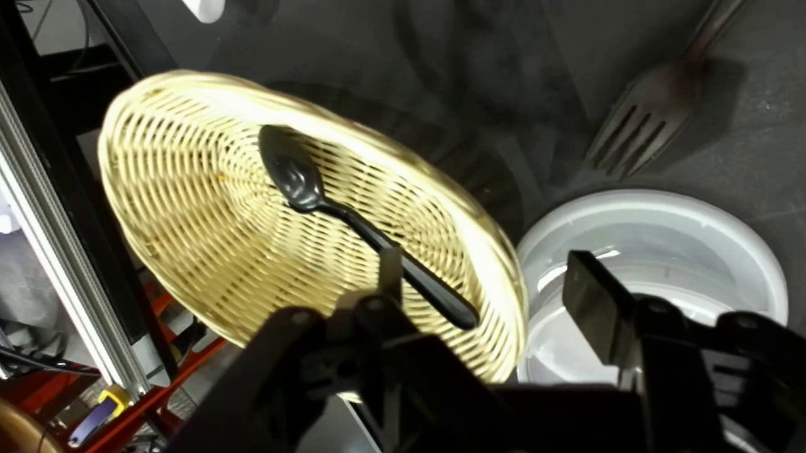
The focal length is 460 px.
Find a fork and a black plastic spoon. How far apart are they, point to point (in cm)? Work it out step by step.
Fork: at (654, 112), depth: about 17.8 cm
Black plastic spoon: at (371, 233), depth: about 23.8 cm
Difference across the image: about 12.3 cm
Depth difference = 23.8 - 17.8 = 6.0 cm
Total distance = sqrt(difference across the image^2 + depth difference^2) = sqrt(12.3^2 + 6.0^2) = 13.7 cm
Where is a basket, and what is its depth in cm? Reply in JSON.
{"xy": [189, 207], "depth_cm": 28.5}
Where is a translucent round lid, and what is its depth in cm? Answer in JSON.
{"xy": [743, 251], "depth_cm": 19.4}
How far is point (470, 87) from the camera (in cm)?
21.0
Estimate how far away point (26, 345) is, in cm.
62.3
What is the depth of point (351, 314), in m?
0.120
